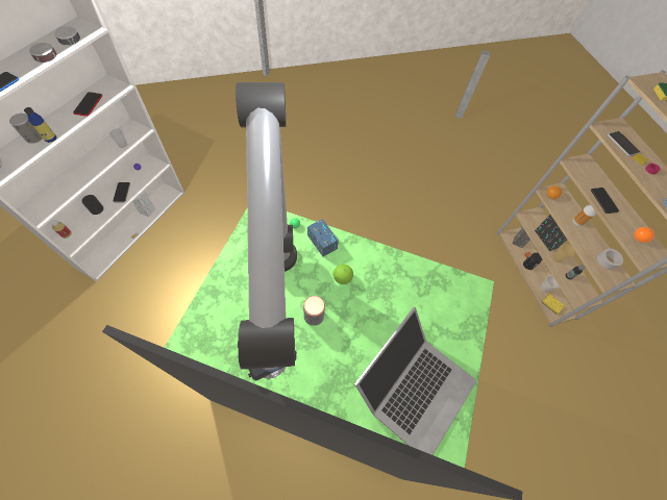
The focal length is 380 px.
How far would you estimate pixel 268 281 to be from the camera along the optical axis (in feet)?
2.612

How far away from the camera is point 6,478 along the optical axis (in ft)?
5.856

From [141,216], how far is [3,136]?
941 millimetres

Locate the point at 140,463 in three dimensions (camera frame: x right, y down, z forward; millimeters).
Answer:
(-950, 1047, 1848)

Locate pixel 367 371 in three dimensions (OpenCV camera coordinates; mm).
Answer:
(100, 358, 1108)

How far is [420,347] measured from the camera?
1316 mm

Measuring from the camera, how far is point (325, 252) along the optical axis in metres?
1.472

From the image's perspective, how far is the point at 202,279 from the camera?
2.344 metres

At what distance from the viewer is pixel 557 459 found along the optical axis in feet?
6.443

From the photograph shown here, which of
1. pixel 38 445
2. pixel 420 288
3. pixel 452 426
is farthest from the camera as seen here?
pixel 38 445

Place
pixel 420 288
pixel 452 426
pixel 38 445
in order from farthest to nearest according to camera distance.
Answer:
pixel 38 445
pixel 420 288
pixel 452 426

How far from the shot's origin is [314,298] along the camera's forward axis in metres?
1.285

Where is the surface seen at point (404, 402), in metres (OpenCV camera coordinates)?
(0.233, 0.499, 1.228)

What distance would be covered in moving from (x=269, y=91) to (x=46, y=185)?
1.674 meters

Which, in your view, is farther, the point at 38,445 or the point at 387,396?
the point at 38,445

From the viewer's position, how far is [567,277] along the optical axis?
2198 millimetres

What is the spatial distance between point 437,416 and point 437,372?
138 millimetres

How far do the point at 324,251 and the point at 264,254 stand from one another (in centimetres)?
66.1

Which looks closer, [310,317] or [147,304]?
[310,317]

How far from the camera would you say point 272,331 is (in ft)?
2.523

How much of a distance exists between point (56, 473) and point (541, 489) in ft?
7.815

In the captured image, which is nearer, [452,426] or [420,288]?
[452,426]

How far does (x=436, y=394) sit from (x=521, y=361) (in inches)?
48.79
